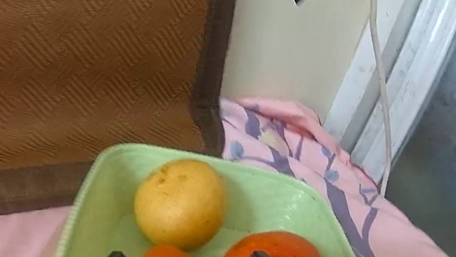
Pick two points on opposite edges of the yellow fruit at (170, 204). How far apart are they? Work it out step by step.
Physical size ≈ 6.0 cm
Opposite edges: (134, 204), (225, 204)
Size in the image = 225 − 134 = 91 px
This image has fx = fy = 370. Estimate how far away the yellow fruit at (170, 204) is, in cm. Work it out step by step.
Depth = focal length × physical size / size in the image = 370 × 6.0 / 91 = 24.4 cm
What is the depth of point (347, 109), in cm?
52.5
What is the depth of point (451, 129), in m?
0.403
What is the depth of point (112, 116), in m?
0.337
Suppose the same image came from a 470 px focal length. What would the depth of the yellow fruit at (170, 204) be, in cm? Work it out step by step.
Depth = focal length × physical size / size in the image = 470 × 6.0 / 91 = 31.0 cm
